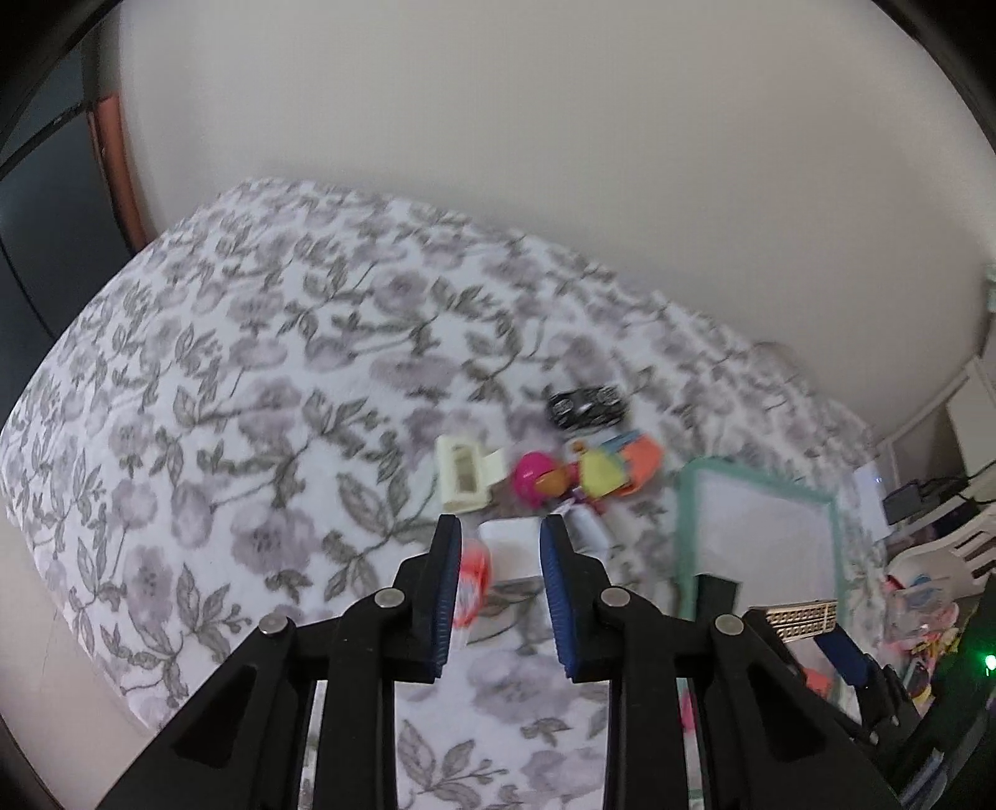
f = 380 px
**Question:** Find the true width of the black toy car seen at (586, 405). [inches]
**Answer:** 1.4 inches

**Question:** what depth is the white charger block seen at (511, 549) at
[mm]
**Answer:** 245 millimetres

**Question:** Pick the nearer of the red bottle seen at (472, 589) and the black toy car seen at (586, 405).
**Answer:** the red bottle

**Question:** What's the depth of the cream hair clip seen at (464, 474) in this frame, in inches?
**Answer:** 10.6 inches

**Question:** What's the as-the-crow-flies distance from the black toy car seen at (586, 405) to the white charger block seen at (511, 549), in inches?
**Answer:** 5.5 inches

